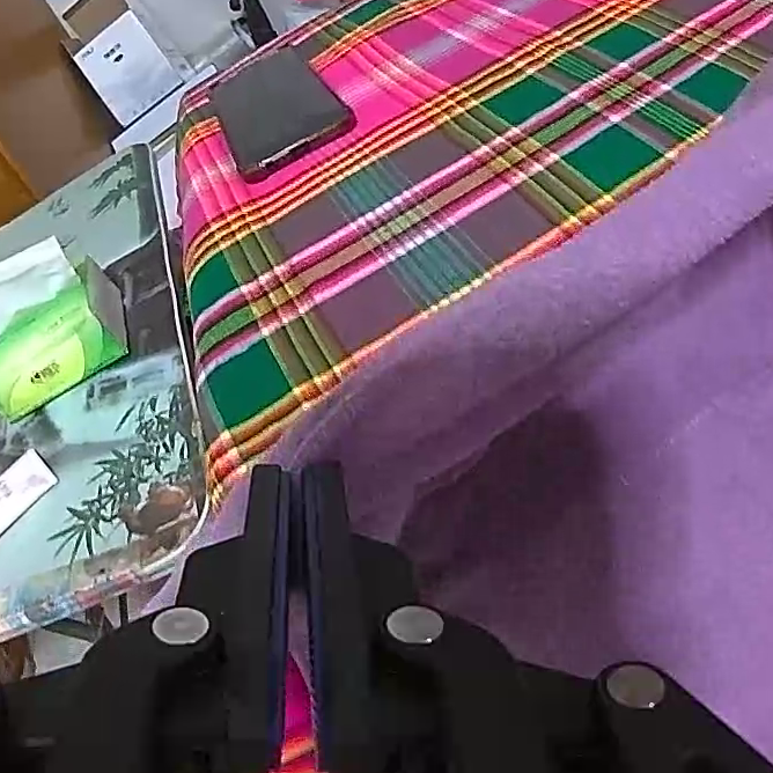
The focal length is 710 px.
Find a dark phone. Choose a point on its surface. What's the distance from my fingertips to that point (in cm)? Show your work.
Where the fingertips would meet: pixel (294, 479), depth ≈ 13.1 cm
Dark phone: pixel (275, 109), depth ≈ 45.9 cm
Forward = object depth - fingertip depth = 45.9 - 13.1 = 32.8 cm
Right of the fingertips ≈ -1.3 cm
Down from the fingertips ≈ -15.8 cm
Straight-line distance = sqrt(forward^2 + right^2 + down^2) = sqrt(32.8^2 + (-1.3)^2 + (-15.8)^2) = 36.4 cm
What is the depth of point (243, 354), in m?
0.32
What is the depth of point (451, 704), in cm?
6.3
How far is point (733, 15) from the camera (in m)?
0.34
